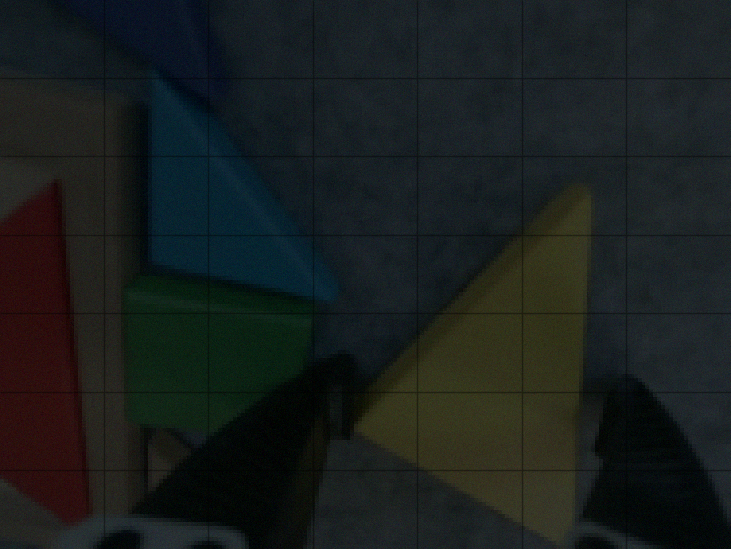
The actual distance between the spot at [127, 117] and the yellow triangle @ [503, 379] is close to 84 millimeters.
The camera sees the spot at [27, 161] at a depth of 86 millimeters.
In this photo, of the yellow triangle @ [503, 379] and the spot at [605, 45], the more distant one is the yellow triangle @ [503, 379].
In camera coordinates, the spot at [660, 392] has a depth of 116 millimeters.
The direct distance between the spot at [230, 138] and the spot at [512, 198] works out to 51 millimeters.
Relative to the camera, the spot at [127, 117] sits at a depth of 85 millimeters.
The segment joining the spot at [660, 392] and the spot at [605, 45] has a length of 76 millimeters.
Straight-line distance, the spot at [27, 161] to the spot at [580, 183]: 95 millimeters.
